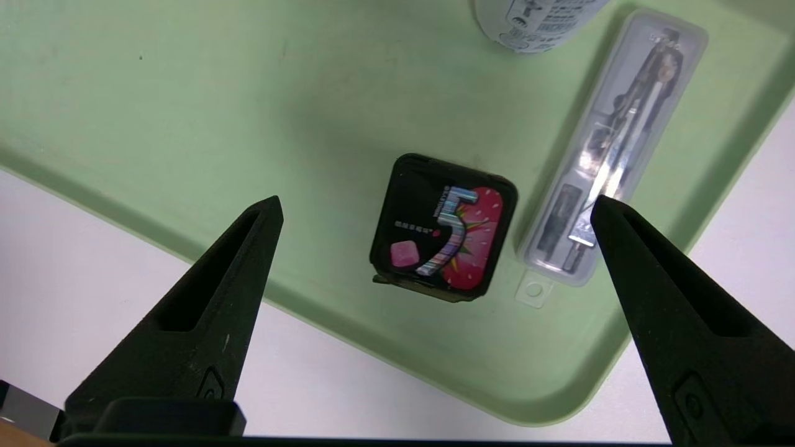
**Question:** Is the box at (444,226)'s width bigger than 20 millimeters? (Y/N)
**Answer:** Y

**Question:** Which one is less deep in the scene, the box at (444,226) or the case at (612,145)? Answer in a sentence.
**Answer:** Of the box at (444,226) and the case at (612,145), the shallower in depth is the box.

